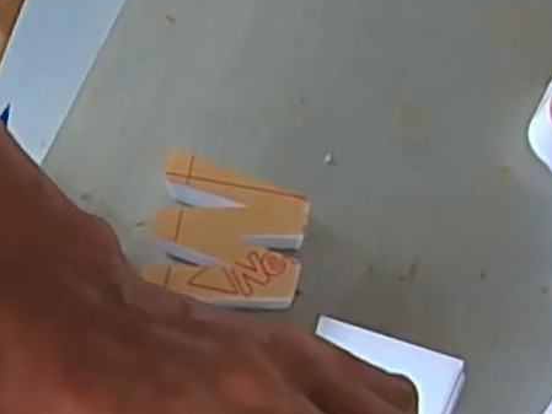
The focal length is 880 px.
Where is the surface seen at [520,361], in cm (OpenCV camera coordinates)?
(14.1, 8.9, 50.2)

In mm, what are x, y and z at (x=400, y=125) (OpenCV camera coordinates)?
(75, -49, 535)

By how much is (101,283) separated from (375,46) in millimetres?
337

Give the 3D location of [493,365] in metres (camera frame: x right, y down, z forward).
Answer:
(0.125, 0.091, 0.501)

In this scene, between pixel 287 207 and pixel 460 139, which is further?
pixel 460 139

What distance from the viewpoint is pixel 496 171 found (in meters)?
0.53

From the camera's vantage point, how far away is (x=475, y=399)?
49.6 centimetres

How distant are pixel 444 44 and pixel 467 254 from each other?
0.13 meters

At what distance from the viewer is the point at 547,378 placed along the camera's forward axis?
49.8 centimetres

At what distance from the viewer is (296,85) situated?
0.54 metres

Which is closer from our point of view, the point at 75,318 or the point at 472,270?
the point at 75,318

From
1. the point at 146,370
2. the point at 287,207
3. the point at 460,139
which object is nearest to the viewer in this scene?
the point at 146,370

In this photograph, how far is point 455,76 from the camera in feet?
1.77

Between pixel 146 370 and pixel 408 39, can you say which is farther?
pixel 408 39

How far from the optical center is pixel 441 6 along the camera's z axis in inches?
21.77

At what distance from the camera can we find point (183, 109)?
1.764ft

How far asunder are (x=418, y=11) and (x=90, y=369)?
1.275 ft

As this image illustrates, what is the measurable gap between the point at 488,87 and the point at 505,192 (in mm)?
65

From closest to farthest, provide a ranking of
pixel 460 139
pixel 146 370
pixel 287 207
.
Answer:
1. pixel 146 370
2. pixel 287 207
3. pixel 460 139

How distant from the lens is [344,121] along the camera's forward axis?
0.54 metres

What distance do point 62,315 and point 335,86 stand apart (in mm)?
331

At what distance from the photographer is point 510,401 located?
0.49 m

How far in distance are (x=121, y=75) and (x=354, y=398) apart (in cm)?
35.6
